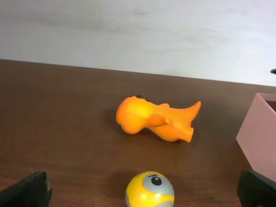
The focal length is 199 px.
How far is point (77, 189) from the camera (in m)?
0.266
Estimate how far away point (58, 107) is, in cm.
42.0
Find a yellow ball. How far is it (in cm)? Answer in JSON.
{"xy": [151, 195], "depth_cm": 21.7}
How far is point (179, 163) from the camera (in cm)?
32.2
